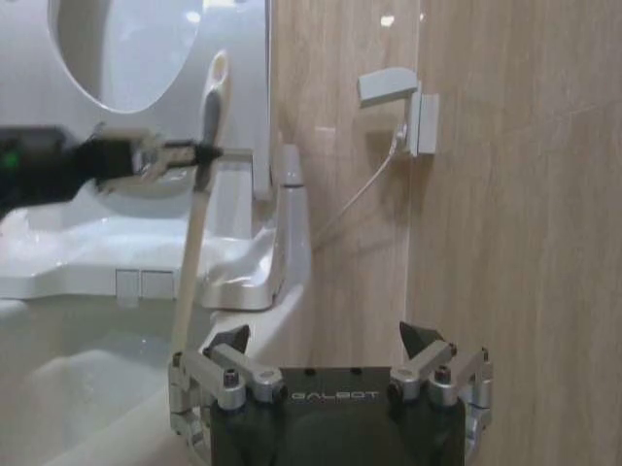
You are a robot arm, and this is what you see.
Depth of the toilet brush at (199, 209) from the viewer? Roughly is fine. The toilet brush at (199, 209) appears at a camera distance of 34 centimeters.
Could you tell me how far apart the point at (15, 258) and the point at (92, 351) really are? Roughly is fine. The point at (15, 258) and the point at (92, 351) are 14 centimeters apart.
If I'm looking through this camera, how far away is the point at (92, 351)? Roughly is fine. From where the picture was taken, the point at (92, 351) is about 49 centimeters away.
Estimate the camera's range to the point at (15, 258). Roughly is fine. Seen from the camera, the point at (15, 258) lies at a depth of 42 centimeters.
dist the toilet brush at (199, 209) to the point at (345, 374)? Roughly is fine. The actual distance between the toilet brush at (199, 209) and the point at (345, 374) is close to 25 centimeters.
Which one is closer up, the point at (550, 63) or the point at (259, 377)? Of the two, the point at (550, 63) and the point at (259, 377), the one nearest the camera is the point at (259, 377).
